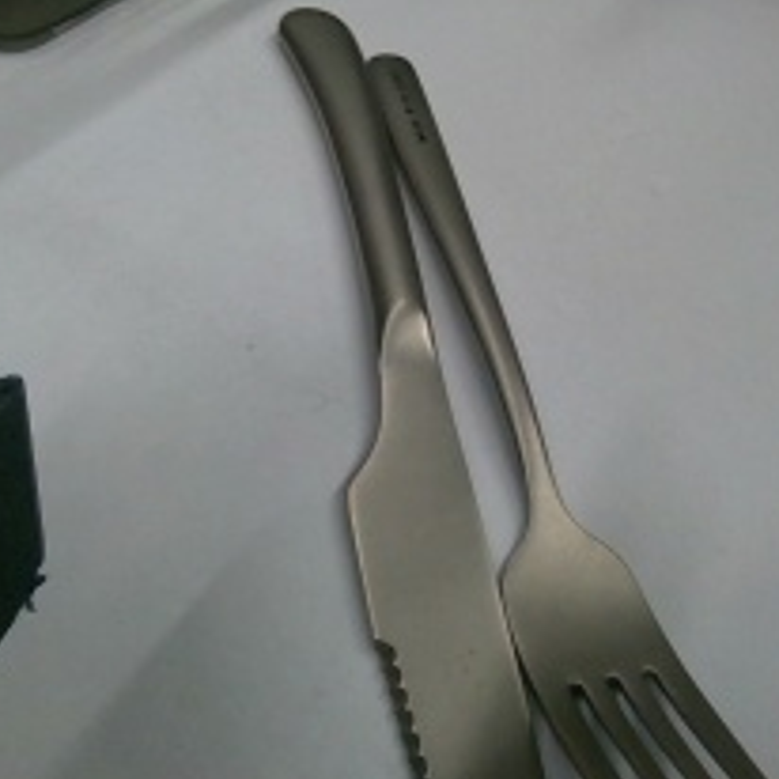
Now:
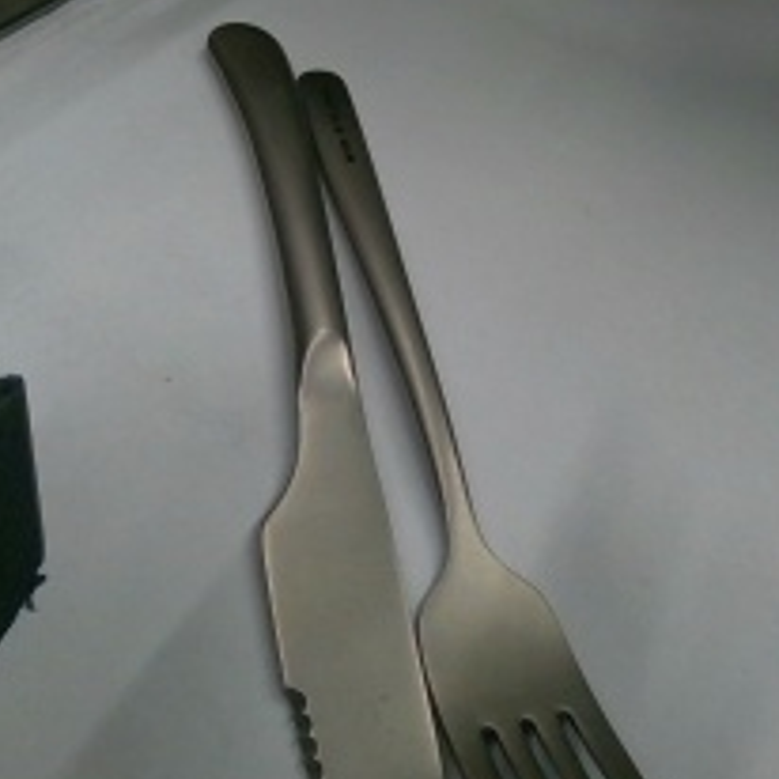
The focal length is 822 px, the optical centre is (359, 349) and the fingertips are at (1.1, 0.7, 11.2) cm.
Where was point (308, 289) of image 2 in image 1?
[385, 262]
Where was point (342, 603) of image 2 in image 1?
[428, 560]
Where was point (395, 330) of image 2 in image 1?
[472, 304]
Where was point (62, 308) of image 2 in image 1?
[146, 278]
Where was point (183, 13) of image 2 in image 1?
out of view
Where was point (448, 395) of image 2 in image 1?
[526, 366]
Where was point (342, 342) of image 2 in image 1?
[420, 312]
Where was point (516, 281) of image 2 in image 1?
[588, 259]
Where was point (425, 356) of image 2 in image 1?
[502, 329]
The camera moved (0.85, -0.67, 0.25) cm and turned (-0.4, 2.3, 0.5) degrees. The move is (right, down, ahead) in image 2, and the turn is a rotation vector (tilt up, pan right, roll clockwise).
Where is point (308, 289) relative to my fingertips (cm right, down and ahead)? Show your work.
In image 1: (385, 262)
Lens distortion: small
Corrected for the turn = (385, 262) rotated by (0.4, -2.3, -0.5) degrees = (351, 256)
Shift in x = 351 - 308 = 43 px
Pixels from centre = 351 - 359 = -8 px
Depth = (focal length · move right - pixels from centre · move ahead) / shift = (822 · 0.85 - (-8) · 0.25) / 43 = (698.7 - (-2)) / 43 = 700.7 / 43 = 16.3 cm
Right of the camera = (x - centre x) · depth / focal length = (308 - 359) · 16.3 / 822 = -1.0 cm
Down from the camera = (y - centre y) · depth / focal length = (289 - 349) · 16.3 / 822 = -1.2 cm
From the fingertips = (right, down, depth) - fingertips = (-1.0, -1.2, 16.3) - (1.1, 0.7, 11.2) = (-2.1, -1.9, 5.1) cm
Between the fingers? no
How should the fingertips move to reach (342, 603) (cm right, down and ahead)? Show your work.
In image 1: (428, 560)
Lens distortion: small
Corrected for the turn = (428, 560) rotated by (0.4, -2.3, -0.5) degrees = (397, 553)
Shift in x = 397 - 342 = 55 px
Pixels from centre = 397 - 359 = 38 px
Depth = (focal length · move right - pixels from centre · move ahead) / shift = (822 · 0.85 - 38 · 0.25) / 55 = (698.7 - 9.5) / 55 = 689.2 / 55 = 12.5 cm
Right of the camera = (x - centre x) · depth / focal length = (342 - 359) · 12.5 / 822 = -0.3 cm
Down from the camera = (y - centre y) · depth / focal length = (603 - 349) · 12.5 / 822 = 3.9 cm
From the fingertips = (right, down, depth) - fingertips = (-0.3, 3.9, 12.5) - (1.1, 0.7, 11.2) = (-1.4, 3.2, 1.3) cm
Between the fingers? no
